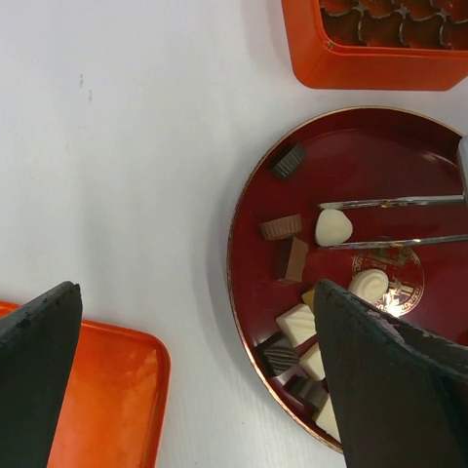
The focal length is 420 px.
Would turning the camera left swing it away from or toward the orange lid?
toward
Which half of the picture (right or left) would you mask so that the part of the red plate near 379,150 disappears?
right
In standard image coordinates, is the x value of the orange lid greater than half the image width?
no
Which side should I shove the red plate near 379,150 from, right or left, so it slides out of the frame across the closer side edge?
left
